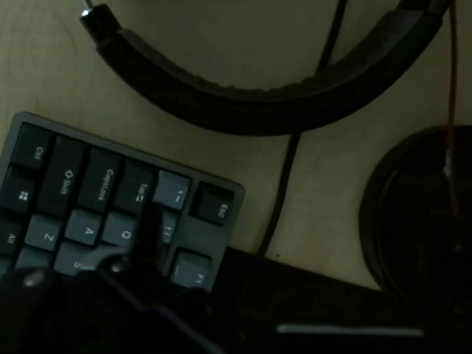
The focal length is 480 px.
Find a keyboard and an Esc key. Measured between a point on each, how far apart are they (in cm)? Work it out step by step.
Keyboard: at (103, 174), depth ≈ 25.2 cm
Esc key: at (211, 201), depth ≈ 26.1 cm
Gap across the image ≈ 5.9 cm
Depth gap = 26.1 - 25.2 = 0.9 cm
Straight-line distance = √(gap across the image² + depth gap²) = √(5.9² + 0.9²) = 6.0 cm
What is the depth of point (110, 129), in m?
0.280
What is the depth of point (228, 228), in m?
0.265
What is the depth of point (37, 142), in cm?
25.0
